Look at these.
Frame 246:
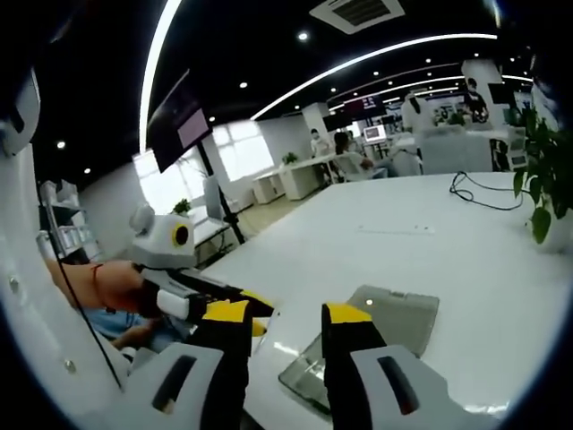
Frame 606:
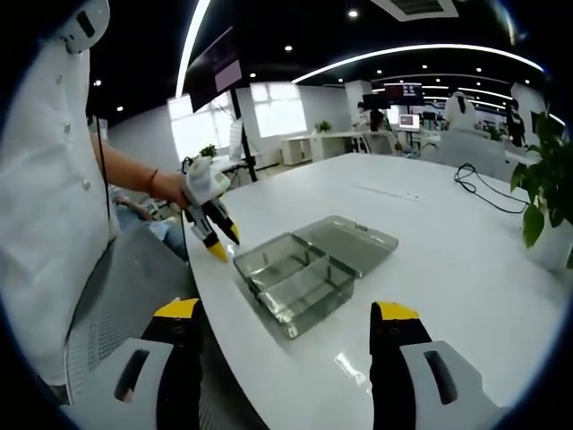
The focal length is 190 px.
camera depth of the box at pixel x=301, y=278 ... 0.256 m.
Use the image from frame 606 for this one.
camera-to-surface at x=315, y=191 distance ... 0.662 m.
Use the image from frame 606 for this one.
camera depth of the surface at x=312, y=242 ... 0.337 m.
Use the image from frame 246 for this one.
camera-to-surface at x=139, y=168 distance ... 3.655 m.
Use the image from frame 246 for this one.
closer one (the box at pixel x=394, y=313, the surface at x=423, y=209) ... The box at pixel x=394, y=313.
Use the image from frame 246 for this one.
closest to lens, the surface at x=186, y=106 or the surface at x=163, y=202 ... The surface at x=186, y=106.
